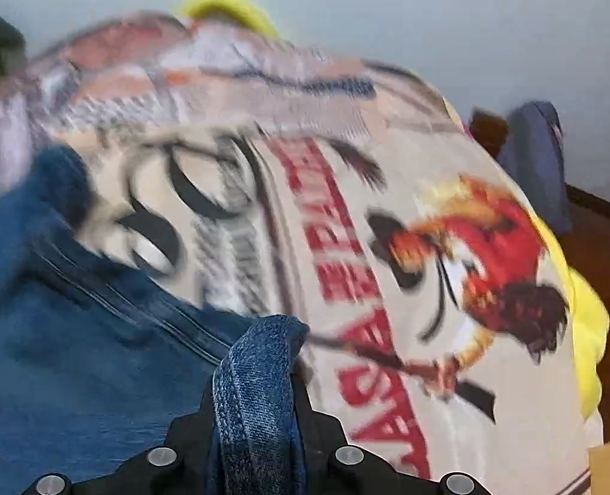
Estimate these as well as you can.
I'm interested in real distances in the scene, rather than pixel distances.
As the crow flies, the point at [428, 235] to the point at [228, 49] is 346 mm.
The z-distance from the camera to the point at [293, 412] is 89 mm.
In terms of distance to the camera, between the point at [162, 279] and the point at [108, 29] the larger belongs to the point at [108, 29].
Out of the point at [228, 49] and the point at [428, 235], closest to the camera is the point at [428, 235].
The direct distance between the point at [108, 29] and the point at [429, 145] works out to 477 mm.
